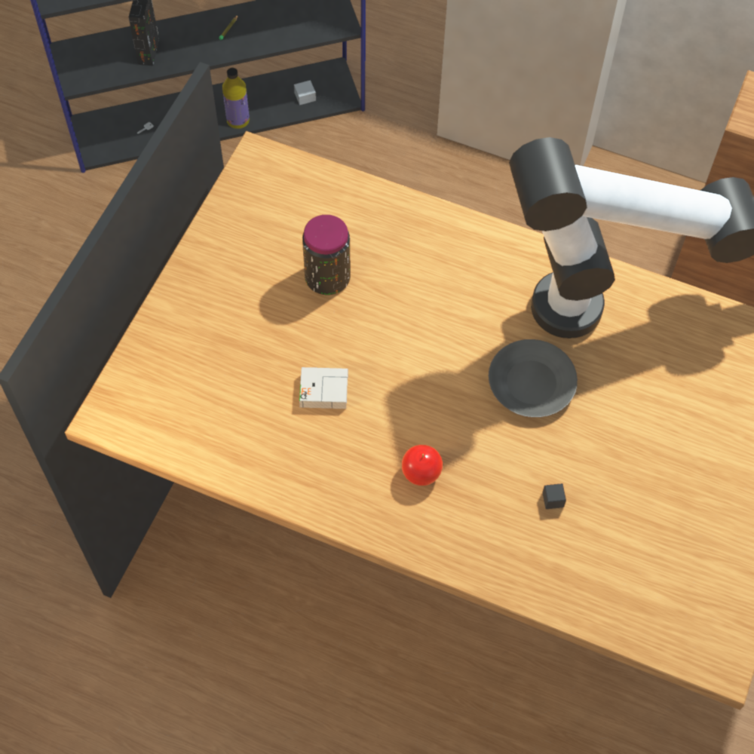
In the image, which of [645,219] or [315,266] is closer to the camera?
[645,219]

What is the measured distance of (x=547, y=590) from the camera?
7.333ft

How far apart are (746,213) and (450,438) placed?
0.634 meters

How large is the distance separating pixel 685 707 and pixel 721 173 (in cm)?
123.4

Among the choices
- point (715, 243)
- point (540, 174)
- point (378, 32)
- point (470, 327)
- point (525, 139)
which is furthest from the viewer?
point (378, 32)

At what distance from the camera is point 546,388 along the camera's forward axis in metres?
2.415

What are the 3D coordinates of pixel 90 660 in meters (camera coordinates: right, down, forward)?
(-0.659, 0.650, 3.099)

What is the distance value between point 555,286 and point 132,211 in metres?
0.786

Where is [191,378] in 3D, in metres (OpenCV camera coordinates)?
(-0.332, 0.003, 2.422)

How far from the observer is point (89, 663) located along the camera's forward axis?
3.096 metres

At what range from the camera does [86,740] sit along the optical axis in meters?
3.011

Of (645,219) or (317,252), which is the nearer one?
(645,219)

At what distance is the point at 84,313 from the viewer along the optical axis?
96.23 inches

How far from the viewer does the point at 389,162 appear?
12.469ft

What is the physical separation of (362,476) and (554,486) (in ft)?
1.083

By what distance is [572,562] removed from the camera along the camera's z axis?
7.414ft

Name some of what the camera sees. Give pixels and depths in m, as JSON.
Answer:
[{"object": "plate", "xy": [532, 378], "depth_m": 2.425}, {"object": "jar", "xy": [326, 254], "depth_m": 2.395}]

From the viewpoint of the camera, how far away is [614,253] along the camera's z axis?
3658 mm
